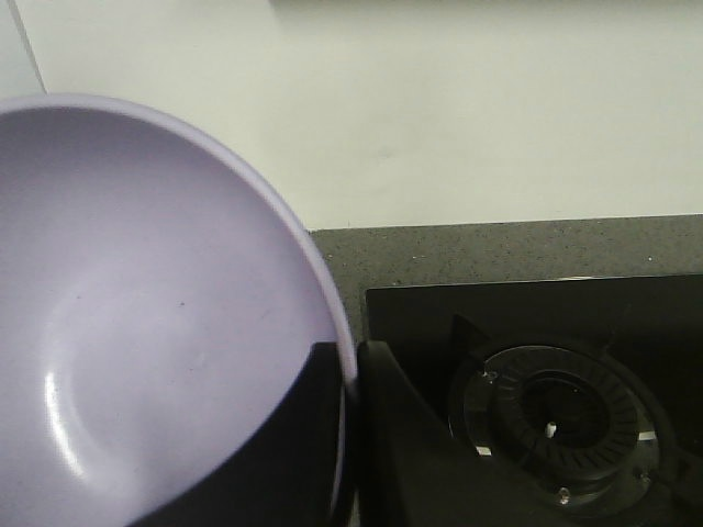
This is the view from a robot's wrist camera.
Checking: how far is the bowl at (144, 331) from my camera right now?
0.166 m, roughly.
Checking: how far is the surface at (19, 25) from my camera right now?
0.470 m, roughly.
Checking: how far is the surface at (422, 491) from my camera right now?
0.065 m, roughly.
